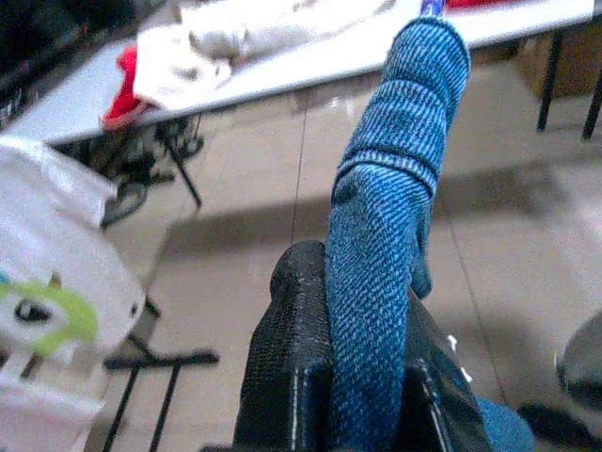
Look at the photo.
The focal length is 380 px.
Query: Estimate the distance between the camera and the point at (68, 205).
(A) 31.2 in (B) 18.6 in (C) 11.1 in (D) 6.6 in
Result: A
Query: In this picture, how far from the camera is the point at (23, 314)?
(A) 18.0 in (B) 31.0 in (C) 10.4 in
Result: B
Query: Estimate how far from the lens the point at (74, 172) is.
(A) 31.2 in (B) 6.7 in (C) 3.1 in (D) 14.5 in
Result: A
Query: Which is further into the scene, the point at (109, 132) or the point at (417, 148)?
(A) the point at (109, 132) (B) the point at (417, 148)
Result: A
Query: Can you tell if the point at (123, 415) is closer to the camera than the point at (71, 189)?
(A) No (B) Yes
Result: A
